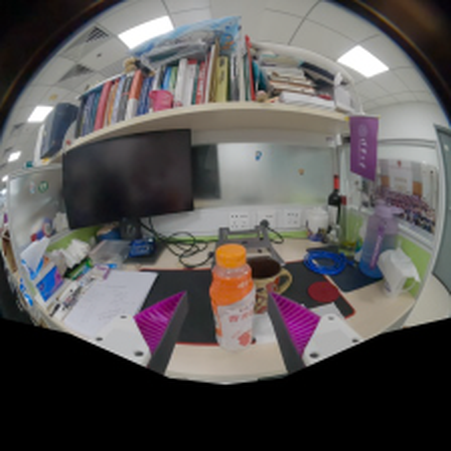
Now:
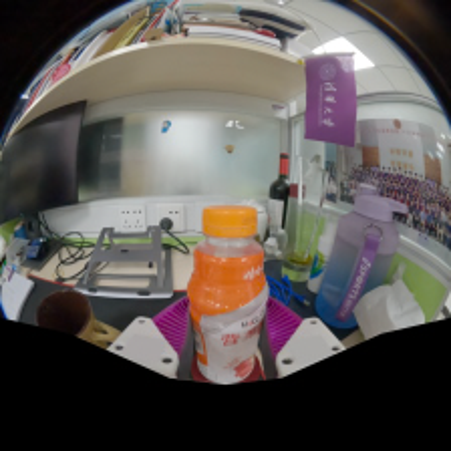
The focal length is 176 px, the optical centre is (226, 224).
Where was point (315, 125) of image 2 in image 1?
[355, 166]
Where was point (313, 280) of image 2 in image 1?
[357, 254]
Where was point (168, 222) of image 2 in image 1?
[265, 223]
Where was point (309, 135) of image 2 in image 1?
[352, 170]
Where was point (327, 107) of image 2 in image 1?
[362, 155]
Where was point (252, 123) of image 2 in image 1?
[314, 152]
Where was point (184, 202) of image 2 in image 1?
[275, 209]
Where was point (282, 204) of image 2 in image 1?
[337, 209]
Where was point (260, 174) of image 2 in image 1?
[320, 187]
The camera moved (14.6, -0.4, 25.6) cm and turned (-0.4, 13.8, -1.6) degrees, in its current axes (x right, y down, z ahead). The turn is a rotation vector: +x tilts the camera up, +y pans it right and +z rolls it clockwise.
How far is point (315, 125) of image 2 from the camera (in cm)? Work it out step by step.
In image 1: (355, 166)
Lens distortion: too large to triangulate
Depth ≈ 25.2 cm
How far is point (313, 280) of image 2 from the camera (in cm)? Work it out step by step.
In image 1: (357, 254)
Lens distortion: too large to triangulate
Depth ≈ 31.1 cm
